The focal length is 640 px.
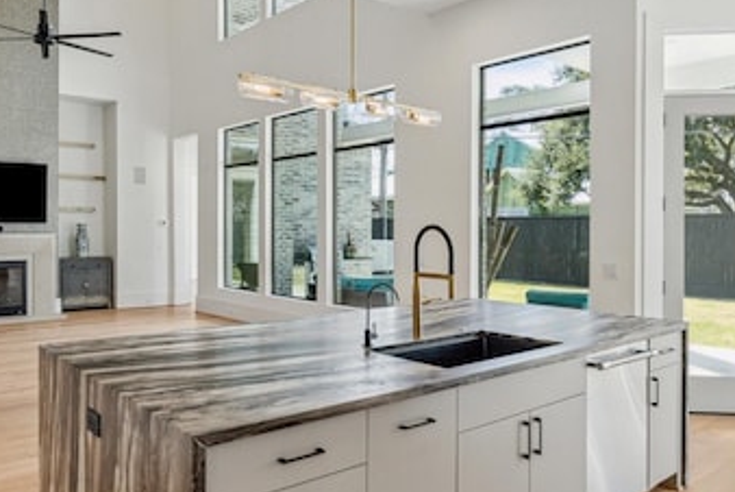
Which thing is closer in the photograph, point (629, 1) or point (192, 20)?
point (629, 1)

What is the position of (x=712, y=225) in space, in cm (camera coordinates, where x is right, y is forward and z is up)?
(239, 480, 15)

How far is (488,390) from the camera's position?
2192mm

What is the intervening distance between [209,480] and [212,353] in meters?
0.83

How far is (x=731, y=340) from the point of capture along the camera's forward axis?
4.80m

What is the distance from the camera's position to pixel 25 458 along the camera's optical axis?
132 inches

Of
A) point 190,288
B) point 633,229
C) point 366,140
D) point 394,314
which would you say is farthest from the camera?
point 190,288

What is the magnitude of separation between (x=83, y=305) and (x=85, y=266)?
577 mm

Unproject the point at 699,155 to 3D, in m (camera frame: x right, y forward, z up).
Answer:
(2.30, 4.80, 0.64)

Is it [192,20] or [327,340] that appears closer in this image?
[327,340]

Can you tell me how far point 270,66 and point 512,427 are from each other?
21.4 feet

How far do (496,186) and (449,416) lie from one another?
393cm

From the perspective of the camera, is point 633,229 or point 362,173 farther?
point 362,173

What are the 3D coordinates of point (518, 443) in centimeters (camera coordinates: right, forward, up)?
(52, 232, -69)

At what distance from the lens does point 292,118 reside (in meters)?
7.84

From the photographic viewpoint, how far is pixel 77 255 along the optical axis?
9.14 meters

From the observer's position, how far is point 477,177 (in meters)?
5.81

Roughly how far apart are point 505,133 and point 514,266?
114 cm

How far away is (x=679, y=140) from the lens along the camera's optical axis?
4772mm

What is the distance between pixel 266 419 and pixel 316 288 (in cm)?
593

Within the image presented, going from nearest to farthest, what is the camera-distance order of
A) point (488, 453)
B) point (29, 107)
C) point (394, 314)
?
point (488, 453)
point (394, 314)
point (29, 107)

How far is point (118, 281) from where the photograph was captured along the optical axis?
30.5 ft

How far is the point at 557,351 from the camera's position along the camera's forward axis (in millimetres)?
2546
